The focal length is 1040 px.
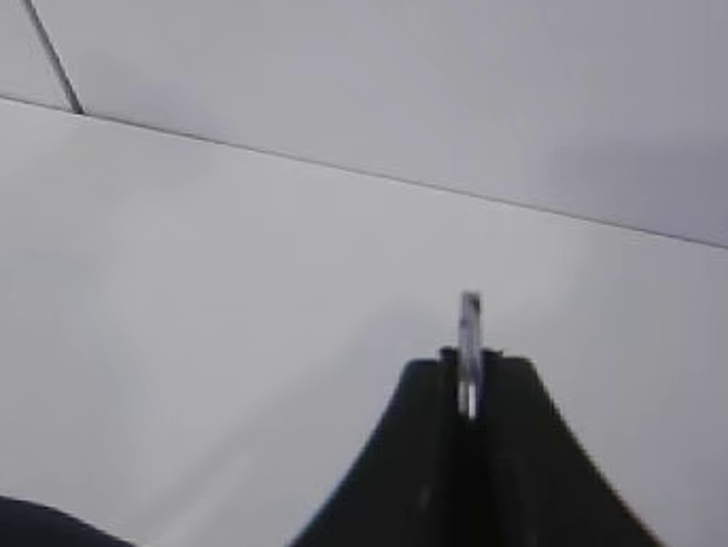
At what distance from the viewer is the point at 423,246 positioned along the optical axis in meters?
0.462

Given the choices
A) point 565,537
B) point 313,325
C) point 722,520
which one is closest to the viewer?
point 565,537

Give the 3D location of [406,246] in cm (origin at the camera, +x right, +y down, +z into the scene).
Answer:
(1.9, -1.2, 46.4)

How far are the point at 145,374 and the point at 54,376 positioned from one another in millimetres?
39

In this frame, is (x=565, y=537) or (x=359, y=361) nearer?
(x=565, y=537)

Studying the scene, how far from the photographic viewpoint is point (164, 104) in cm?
54.1

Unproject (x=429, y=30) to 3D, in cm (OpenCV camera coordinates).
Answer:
(2.6, -9.8, 41.6)

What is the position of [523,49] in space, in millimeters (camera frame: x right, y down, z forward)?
(62, -88, 400)

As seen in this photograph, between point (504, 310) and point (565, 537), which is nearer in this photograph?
point (565, 537)

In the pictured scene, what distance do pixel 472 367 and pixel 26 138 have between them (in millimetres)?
503

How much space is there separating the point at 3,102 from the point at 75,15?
101 millimetres

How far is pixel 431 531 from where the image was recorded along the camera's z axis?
0.272 ft

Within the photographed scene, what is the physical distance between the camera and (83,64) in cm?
54.9

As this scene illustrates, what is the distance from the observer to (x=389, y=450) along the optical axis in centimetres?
9.6

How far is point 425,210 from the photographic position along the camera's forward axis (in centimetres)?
47.7

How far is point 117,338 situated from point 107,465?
0.064 m

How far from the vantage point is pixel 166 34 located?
0.499 metres

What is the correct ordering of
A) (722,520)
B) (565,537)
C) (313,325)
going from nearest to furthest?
1. (565,537)
2. (722,520)
3. (313,325)

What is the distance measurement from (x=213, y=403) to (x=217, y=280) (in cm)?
6.7

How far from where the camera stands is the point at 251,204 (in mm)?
501

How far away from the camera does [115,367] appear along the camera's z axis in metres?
0.448

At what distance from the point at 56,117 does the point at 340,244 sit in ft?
0.657

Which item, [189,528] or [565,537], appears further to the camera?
[189,528]
